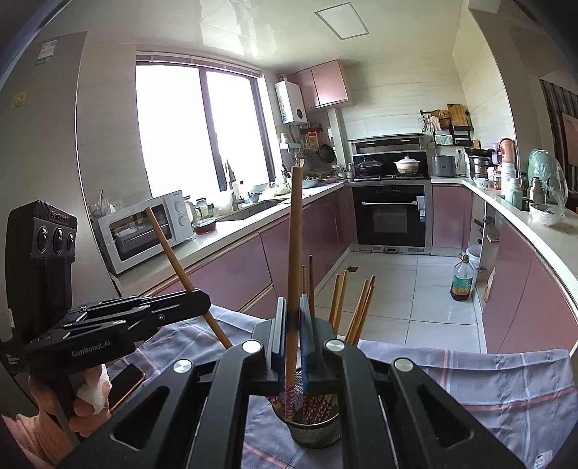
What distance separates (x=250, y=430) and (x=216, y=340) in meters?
0.241

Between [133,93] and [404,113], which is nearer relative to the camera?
[133,93]

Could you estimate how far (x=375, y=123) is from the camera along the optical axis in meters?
2.204

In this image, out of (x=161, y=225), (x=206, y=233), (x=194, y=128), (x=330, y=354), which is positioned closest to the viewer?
(x=330, y=354)

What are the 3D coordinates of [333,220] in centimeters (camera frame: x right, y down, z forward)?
(40.1, -27.8, 203.2)

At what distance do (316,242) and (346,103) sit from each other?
5.885ft

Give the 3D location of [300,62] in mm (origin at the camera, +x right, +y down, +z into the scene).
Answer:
(108, -2153, 1859)

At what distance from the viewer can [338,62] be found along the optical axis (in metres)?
1.840

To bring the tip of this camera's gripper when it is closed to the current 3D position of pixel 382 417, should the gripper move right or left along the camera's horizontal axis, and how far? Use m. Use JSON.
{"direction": "right", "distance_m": 0.025}

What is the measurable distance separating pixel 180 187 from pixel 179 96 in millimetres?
776

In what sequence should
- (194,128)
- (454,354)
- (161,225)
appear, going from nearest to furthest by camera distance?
1. (454,354)
2. (161,225)
3. (194,128)

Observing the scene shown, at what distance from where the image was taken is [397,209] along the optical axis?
6.607ft

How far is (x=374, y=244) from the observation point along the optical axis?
2320mm

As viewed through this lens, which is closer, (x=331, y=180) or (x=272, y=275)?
(x=272, y=275)

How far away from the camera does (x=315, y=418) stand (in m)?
0.204

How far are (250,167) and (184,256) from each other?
1555mm

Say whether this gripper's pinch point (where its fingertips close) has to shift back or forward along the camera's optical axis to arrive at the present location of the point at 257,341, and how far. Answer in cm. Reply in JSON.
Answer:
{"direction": "back", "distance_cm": 4.6}

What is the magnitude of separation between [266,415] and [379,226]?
2223 millimetres

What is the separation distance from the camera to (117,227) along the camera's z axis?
712 millimetres

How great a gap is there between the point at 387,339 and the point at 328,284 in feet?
2.641

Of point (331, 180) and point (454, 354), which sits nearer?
point (454, 354)

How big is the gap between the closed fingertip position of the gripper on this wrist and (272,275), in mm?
1164

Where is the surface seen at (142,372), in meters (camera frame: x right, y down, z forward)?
(-0.323, 0.268, 0.348)

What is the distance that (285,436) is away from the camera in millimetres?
230

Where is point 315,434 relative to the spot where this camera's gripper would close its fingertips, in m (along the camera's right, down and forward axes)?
(0.028, 0.175, 0.057)

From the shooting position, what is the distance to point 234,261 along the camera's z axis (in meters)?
1.020

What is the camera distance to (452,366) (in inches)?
9.88
